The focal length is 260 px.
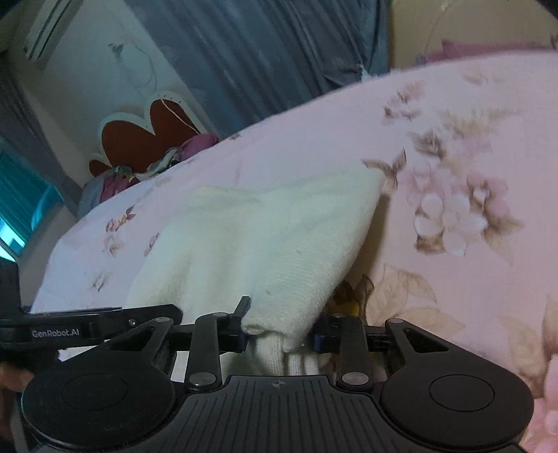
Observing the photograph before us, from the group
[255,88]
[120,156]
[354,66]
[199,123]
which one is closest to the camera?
[354,66]

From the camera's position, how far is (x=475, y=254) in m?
0.146

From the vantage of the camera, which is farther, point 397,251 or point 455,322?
point 397,251

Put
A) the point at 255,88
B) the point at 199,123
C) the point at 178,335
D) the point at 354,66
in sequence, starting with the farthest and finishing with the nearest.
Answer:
the point at 199,123 → the point at 255,88 → the point at 354,66 → the point at 178,335

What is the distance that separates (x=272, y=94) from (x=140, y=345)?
1.577 m

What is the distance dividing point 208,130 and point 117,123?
2.727 feet

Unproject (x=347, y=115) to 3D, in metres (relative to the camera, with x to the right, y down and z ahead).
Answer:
(0.097, -0.183, 0.338)

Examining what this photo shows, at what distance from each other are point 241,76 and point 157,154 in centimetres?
94.3

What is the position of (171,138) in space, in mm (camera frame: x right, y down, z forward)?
(-812, -757, 1694)

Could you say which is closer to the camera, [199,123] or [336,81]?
[336,81]

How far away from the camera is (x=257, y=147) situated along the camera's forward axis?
396mm

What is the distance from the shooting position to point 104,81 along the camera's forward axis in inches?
53.86

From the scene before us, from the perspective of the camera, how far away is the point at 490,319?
11.3 centimetres

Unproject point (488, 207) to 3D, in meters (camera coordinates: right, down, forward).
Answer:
(0.167, -0.027, 0.158)

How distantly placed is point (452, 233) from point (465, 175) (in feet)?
0.225

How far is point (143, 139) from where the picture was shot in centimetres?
171.8

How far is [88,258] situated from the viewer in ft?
1.724

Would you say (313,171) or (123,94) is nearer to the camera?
(313,171)

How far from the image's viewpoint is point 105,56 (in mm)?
1201

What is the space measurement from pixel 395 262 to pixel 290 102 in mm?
1465

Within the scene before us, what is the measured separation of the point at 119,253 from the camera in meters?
0.432

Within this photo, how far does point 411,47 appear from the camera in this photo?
38.69 inches

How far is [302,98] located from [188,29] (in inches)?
32.37
